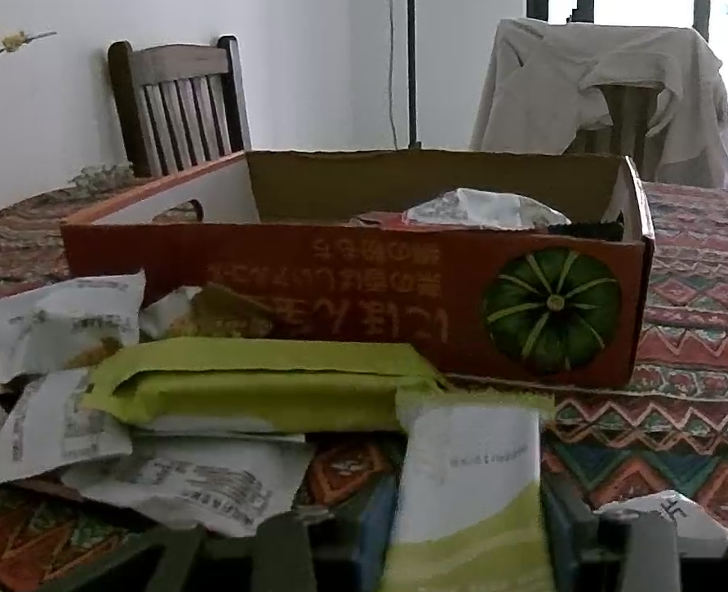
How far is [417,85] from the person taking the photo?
1913 millimetres

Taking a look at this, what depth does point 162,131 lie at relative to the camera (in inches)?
42.03

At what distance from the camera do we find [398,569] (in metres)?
0.103

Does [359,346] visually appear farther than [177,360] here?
Yes

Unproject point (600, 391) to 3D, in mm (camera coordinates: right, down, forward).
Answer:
(105, 42, 254)

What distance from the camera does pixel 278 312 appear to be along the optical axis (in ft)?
0.980

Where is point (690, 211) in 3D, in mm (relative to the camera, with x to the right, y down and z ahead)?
(317, -89, 534)

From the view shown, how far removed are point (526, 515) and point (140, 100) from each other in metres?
1.058

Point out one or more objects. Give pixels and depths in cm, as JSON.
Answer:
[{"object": "long green packet", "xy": [270, 379], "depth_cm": 21.7}, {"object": "orange cardboard box", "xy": [383, 309], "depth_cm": 27.7}, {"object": "white-and-green snack packet", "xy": [465, 513], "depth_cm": 11.5}]

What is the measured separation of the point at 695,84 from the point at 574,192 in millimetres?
806

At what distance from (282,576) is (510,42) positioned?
49.81 inches

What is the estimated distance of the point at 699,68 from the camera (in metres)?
0.991

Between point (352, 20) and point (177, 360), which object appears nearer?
point (177, 360)

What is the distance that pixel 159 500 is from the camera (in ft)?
0.619

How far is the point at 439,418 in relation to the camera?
0.148 meters

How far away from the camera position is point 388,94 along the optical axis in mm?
1968

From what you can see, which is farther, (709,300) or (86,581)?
(709,300)

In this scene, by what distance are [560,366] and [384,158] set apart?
279 millimetres
